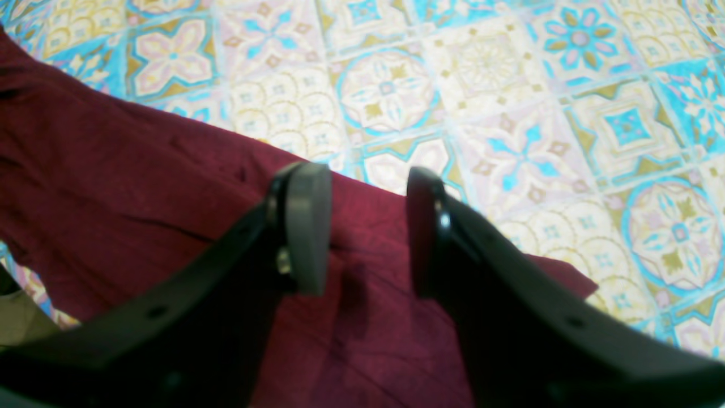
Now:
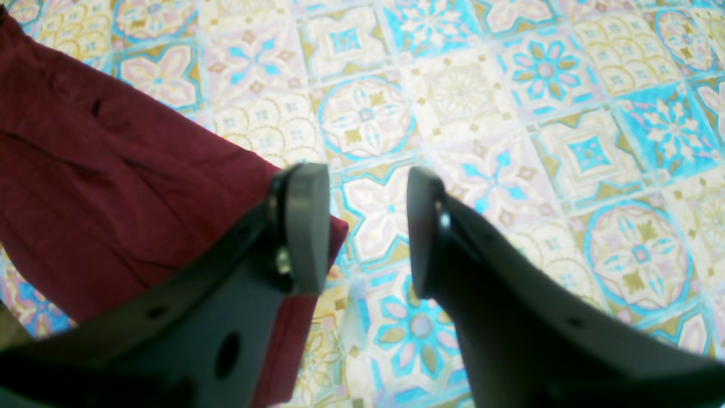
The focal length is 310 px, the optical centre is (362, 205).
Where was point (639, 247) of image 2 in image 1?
[678, 225]
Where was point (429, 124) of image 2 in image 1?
[454, 98]
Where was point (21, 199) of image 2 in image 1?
[40, 176]
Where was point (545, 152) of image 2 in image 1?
[579, 125]
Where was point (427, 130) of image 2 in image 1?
[451, 104]
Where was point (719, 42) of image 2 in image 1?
out of view
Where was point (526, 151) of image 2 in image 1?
[558, 125]
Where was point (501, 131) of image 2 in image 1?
[531, 104]
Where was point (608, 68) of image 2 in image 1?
[643, 38]
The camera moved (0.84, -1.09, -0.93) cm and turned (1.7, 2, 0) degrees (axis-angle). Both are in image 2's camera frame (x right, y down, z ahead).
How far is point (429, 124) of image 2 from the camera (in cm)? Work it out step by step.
In image 1: (454, 98)
Lens distortion: small
Corrected for the turn = (454, 98) rotated by (-1.7, -2, 0) degrees = (442, 109)
Parallax in y = 109 - 124 = -15 px
Pixels from centre = 109 - 205 = -96 px
Depth = (focal length · move down - pixels from centre · move ahead) / parallax = (310 · (-1.09) - (-96) · (-0.93)) / (-15) = (-337.9 - 89.28) / (-15) = -427.18 / (-15) = 28.5 cm
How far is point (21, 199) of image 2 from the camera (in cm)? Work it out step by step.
In image 1: (40, 176)
Lens distortion: small
Corrected for the turn = (40, 176) rotated by (-1.7, -2, 0) degrees = (17, 184)
Parallax in y = 184 - 199 = -15 px
Pixels from centre = 184 - 205 = -21 px
Depth = (focal length · move down - pixels from centre · move ahead) / parallax = (310 · (-1.09) - (-21) · (-0.93)) / (-15) = (-337.9 - 19.53) / (-15) = -357.43 / (-15) = 23.8 cm
